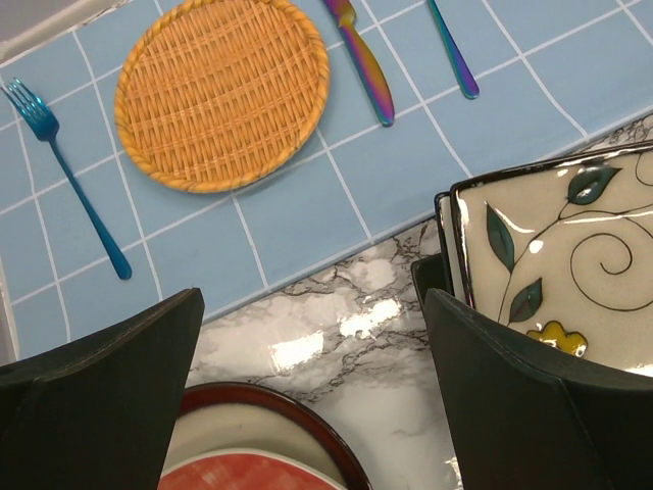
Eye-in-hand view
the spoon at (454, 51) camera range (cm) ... 31.0
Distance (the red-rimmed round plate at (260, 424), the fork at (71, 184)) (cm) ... 25.6
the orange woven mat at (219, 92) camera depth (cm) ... 32.7
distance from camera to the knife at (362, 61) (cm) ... 31.7
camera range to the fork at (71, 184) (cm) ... 33.9
